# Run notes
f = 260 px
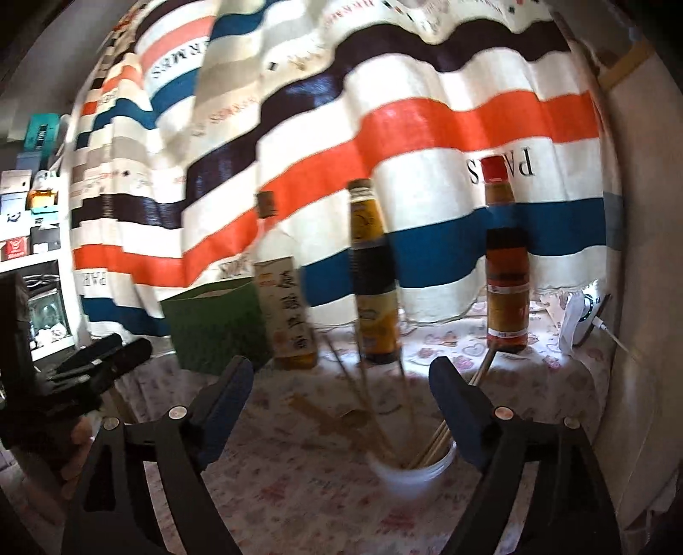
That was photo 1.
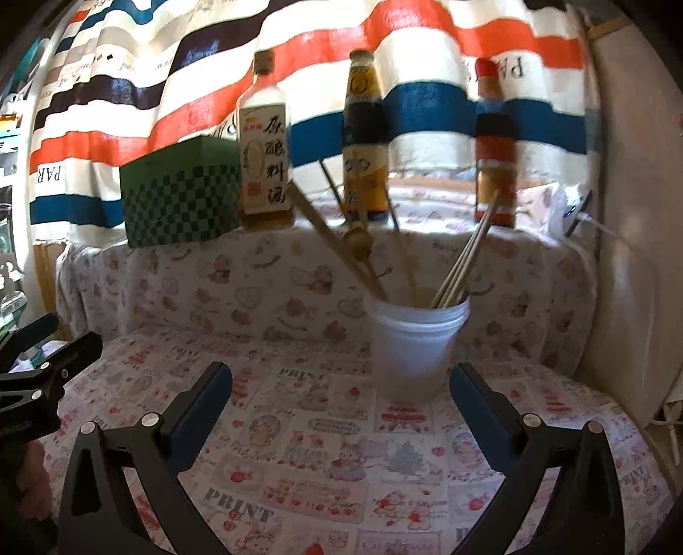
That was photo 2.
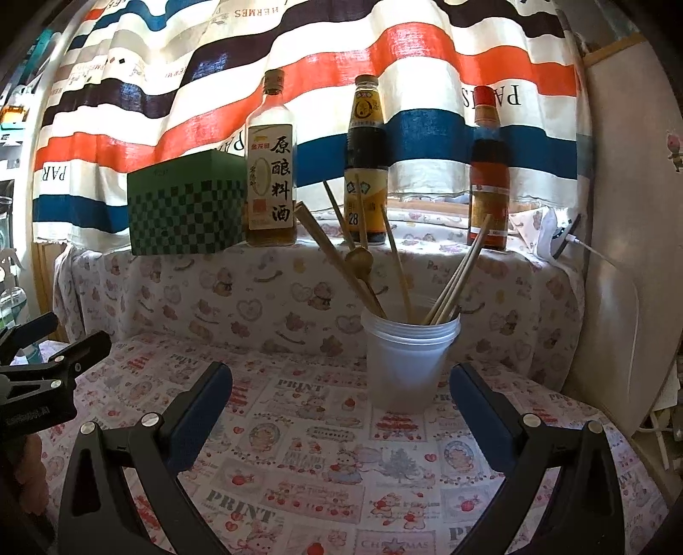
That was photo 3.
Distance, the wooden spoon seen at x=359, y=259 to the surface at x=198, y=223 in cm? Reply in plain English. Roughly 21.1cm.
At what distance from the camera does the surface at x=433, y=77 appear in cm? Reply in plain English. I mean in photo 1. 23.1cm, roughly.
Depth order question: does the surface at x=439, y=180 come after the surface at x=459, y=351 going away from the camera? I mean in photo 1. No.
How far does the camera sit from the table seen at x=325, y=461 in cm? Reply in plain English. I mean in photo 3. That's 18.2cm.
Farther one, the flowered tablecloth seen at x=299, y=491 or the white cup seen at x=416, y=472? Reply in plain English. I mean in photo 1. Farther: the flowered tablecloth
